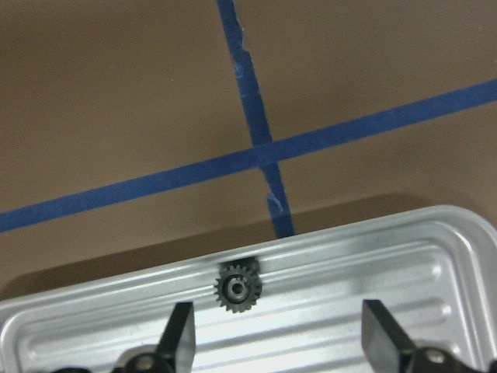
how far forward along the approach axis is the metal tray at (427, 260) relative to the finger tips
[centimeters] 1.4 cm.
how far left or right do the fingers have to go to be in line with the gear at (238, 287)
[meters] 0.017 m to the left.
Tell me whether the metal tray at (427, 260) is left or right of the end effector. Right.
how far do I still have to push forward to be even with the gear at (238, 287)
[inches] 0.5 in.
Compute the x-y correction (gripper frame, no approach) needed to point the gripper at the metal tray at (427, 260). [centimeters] 7.2 cm to the right, 2.1 cm up.
